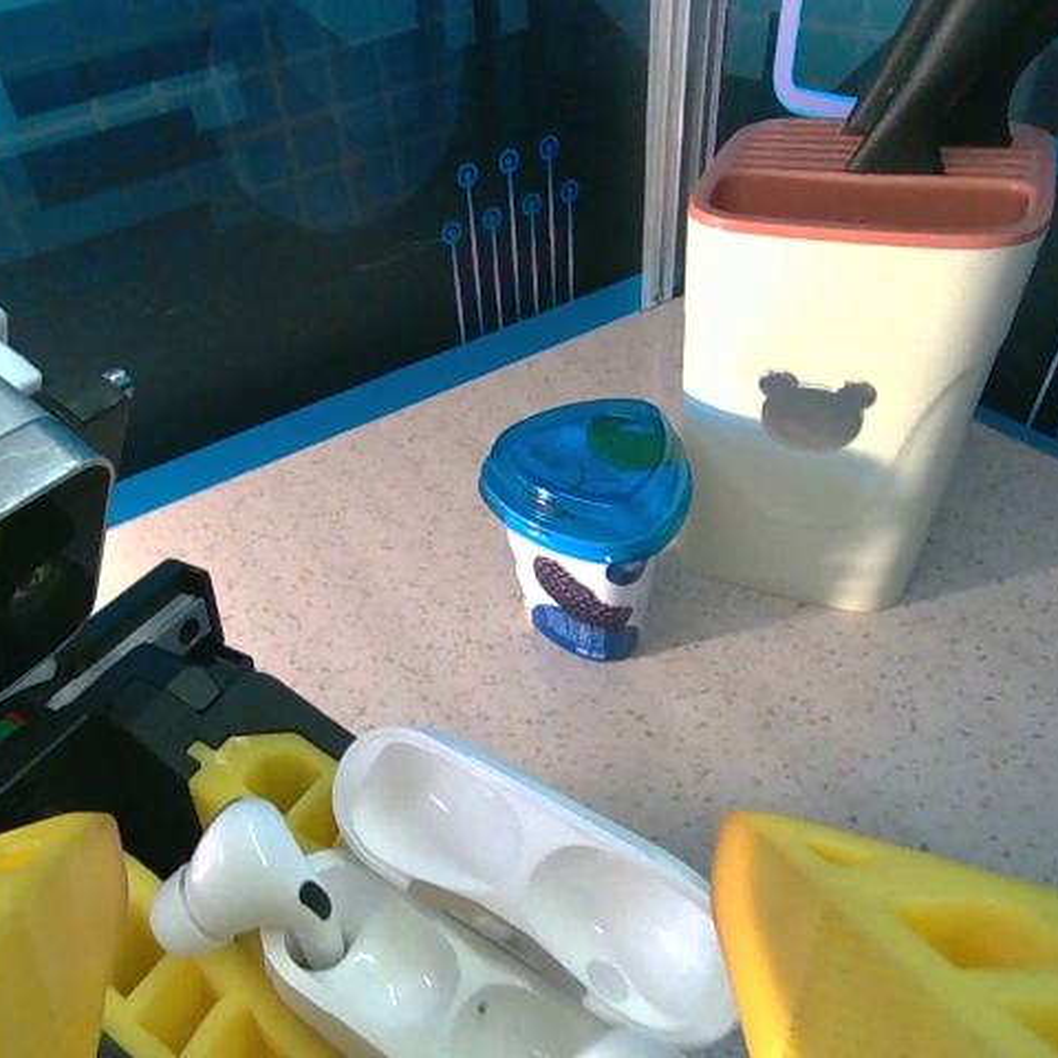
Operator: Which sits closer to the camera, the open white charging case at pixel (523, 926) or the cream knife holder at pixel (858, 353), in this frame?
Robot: Should be the open white charging case.
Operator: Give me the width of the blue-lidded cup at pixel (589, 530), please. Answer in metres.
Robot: Just about 0.092m.
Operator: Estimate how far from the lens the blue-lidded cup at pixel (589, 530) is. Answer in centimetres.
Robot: The depth is 37.6cm.
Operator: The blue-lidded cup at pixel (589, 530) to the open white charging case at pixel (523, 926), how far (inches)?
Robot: It comes to 10.9in.
